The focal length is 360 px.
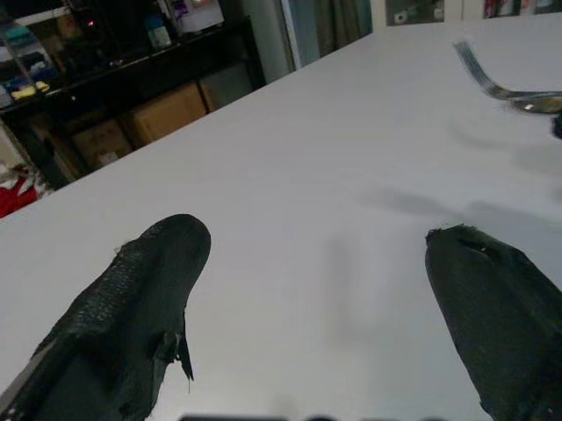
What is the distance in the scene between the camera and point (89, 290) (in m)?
0.065

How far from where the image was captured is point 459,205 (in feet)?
0.947

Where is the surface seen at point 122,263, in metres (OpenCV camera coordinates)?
(-0.032, 0.010, 0.070)

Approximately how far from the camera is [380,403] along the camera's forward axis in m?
0.182

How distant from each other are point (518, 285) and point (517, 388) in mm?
19

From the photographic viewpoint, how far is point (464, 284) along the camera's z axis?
8.3 cm

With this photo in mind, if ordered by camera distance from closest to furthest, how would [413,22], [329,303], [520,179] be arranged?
[329,303], [520,179], [413,22]

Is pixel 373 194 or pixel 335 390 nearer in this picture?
pixel 335 390

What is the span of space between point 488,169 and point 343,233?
0.475 ft

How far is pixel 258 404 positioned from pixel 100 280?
0.162m

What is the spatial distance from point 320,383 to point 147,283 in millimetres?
161

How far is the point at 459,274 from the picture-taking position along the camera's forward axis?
0.085m

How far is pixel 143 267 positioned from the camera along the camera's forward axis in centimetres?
6.9

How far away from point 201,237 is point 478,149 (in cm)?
32.8

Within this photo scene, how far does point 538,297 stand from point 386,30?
0.933m

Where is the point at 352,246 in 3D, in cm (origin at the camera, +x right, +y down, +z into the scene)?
(5.3, 2.8, 27.8)

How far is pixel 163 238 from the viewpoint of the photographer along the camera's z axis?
0.080 meters

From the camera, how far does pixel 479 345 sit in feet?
0.256

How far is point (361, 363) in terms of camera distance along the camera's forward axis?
0.660 feet

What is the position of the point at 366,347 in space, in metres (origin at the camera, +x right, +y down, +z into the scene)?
(0.048, 0.080, 0.208)

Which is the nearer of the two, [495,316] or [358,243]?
[495,316]

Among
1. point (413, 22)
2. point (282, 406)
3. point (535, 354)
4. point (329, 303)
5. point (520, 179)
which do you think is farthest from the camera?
point (413, 22)

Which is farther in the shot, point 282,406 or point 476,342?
point 282,406
